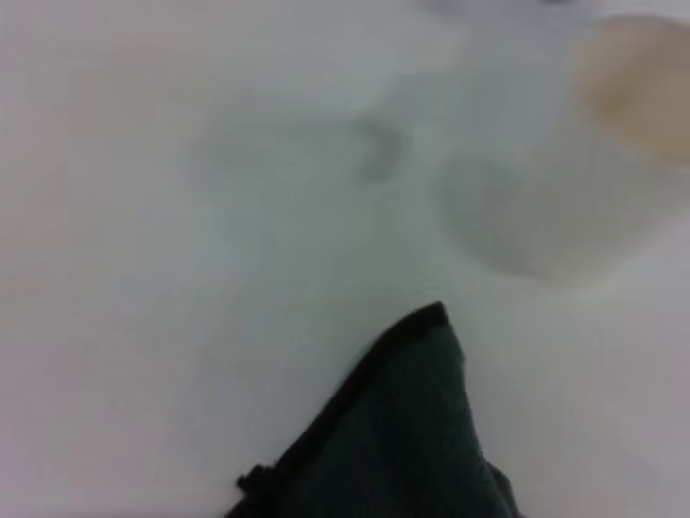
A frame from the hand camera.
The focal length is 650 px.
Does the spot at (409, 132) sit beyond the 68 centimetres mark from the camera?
no
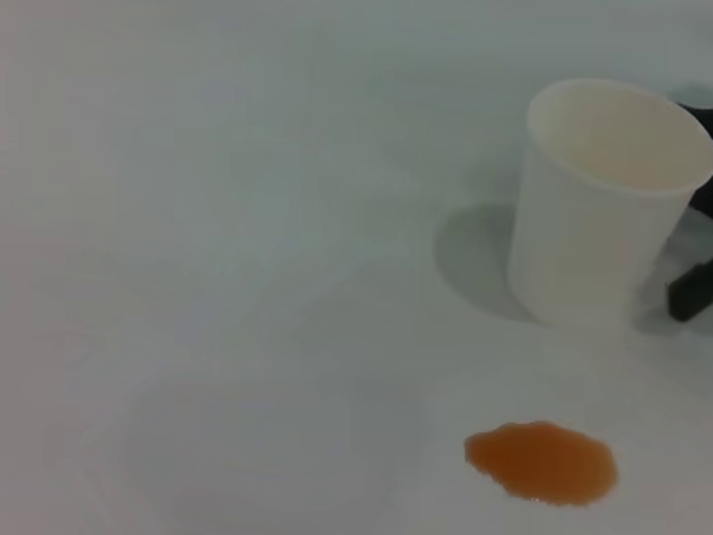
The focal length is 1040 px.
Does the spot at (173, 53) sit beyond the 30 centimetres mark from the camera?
yes
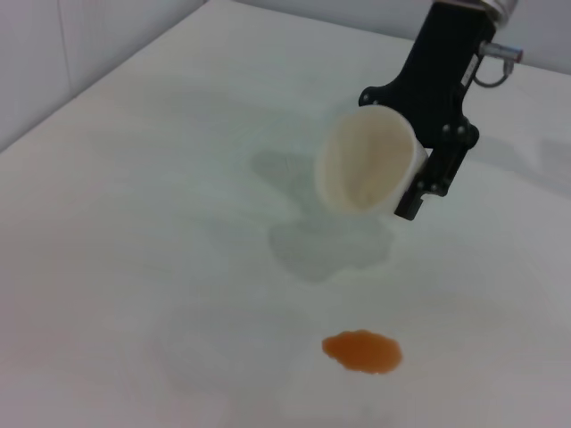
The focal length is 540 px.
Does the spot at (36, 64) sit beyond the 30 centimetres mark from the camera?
yes
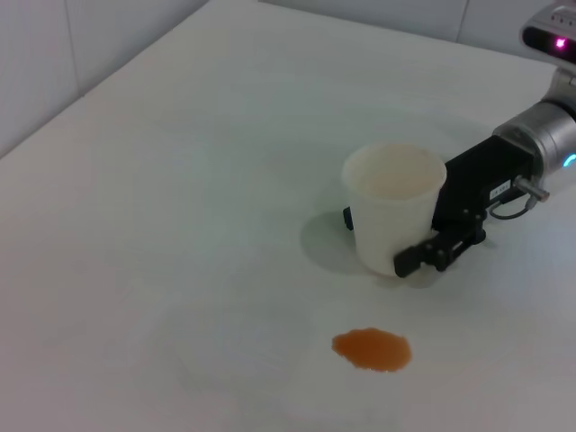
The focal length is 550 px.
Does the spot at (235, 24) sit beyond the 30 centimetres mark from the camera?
yes
